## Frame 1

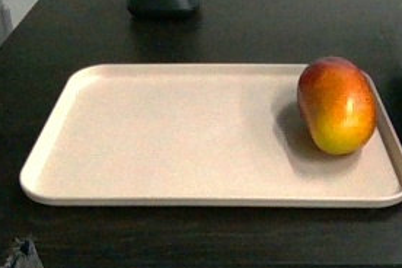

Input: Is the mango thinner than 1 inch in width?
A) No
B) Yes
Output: A)
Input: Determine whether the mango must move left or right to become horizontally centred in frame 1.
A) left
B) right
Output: A)
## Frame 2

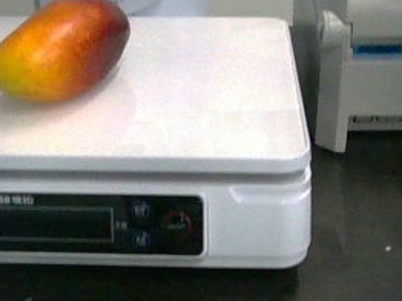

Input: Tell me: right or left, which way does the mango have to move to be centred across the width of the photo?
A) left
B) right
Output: B)
